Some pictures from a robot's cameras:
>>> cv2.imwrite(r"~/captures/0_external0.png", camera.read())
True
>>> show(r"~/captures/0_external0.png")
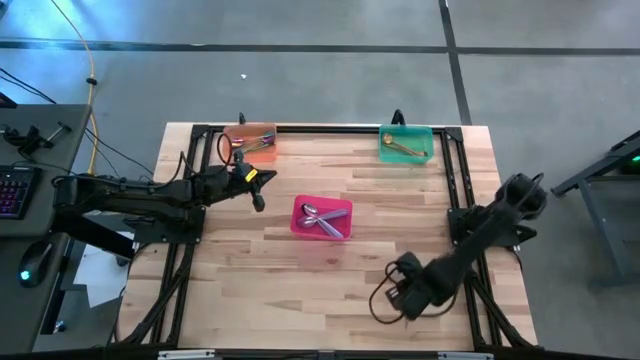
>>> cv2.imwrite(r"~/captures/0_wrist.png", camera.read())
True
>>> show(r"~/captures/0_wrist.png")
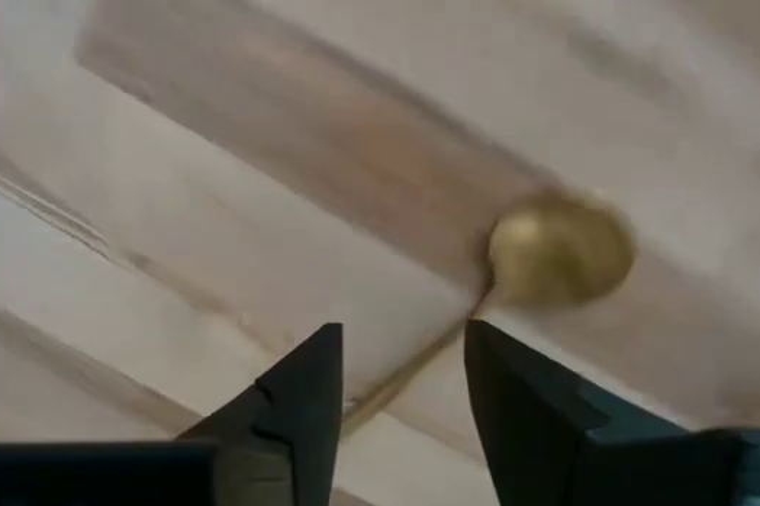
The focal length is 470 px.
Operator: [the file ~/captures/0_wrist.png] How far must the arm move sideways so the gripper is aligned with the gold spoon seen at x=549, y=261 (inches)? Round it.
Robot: 2 inches to the right or so.
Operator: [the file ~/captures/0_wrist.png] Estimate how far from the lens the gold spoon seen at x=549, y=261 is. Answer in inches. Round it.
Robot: Close to 6 inches.
